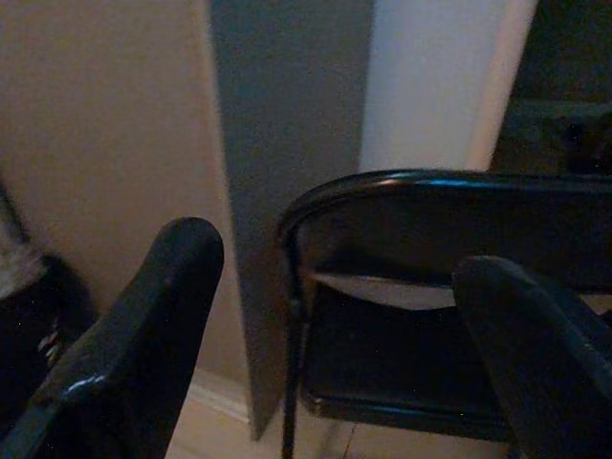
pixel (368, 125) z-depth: 96.9 cm
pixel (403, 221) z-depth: 35.8 cm
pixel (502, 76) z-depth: 80.7 cm
